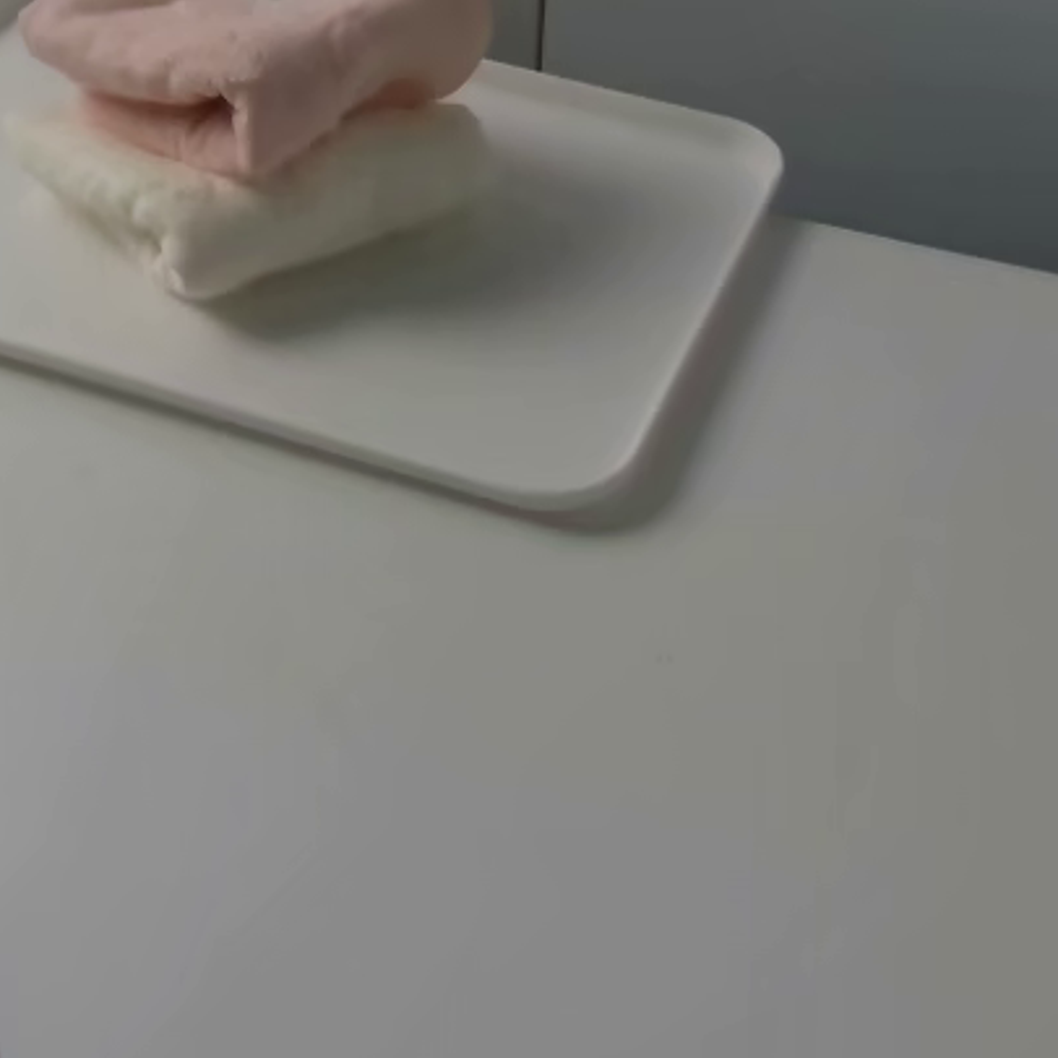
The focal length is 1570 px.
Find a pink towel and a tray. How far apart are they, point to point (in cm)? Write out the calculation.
Pink towel: at (222, 84), depth ≈ 55.3 cm
Tray: at (493, 353), depth ≈ 58.8 cm
Difference across the image ≈ 12.7 cm
Depth difference = 58.8 - 55.3 = 3.5 cm
Total distance = sqrt(difference across the image^2 + depth difference^2) = sqrt(12.7^2 + 3.5^2) = 13.2 cm
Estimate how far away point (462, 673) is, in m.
0.481
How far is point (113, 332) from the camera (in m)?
0.584
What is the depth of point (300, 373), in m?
0.574
